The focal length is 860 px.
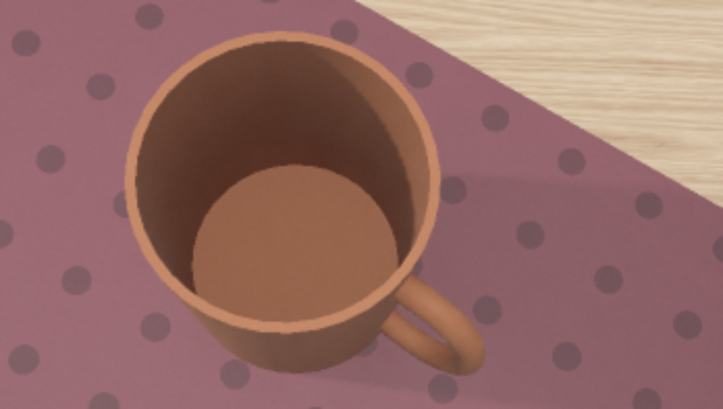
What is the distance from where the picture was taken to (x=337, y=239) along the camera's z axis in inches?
14.24

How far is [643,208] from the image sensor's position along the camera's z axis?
0.38 meters

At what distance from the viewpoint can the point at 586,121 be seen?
38.7 centimetres

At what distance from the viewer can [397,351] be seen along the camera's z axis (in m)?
0.35
